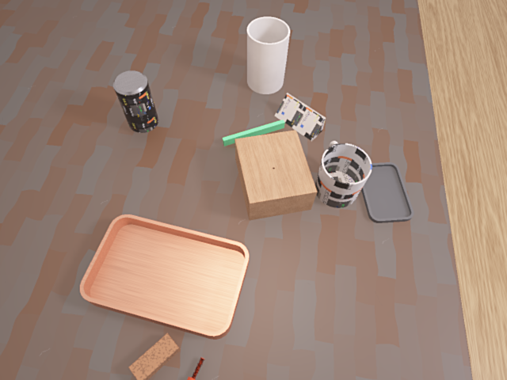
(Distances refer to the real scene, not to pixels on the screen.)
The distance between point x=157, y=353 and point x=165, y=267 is 14 cm.
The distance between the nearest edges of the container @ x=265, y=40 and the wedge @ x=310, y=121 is 5 cm.
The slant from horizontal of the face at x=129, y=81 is 0 degrees.
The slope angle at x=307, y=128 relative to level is 50 degrees.
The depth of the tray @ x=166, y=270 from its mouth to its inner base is 3 cm.
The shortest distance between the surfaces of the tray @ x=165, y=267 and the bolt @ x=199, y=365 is 3 cm.
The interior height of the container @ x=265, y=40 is 14 cm.
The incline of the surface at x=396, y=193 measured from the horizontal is 0 degrees.
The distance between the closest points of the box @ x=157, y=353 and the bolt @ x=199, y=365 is 3 cm.
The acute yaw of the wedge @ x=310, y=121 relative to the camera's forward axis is 50 degrees.
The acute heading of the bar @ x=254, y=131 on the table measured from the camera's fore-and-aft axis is 66 degrees.
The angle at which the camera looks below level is 59 degrees.
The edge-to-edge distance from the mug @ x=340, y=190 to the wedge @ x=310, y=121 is 7 cm.
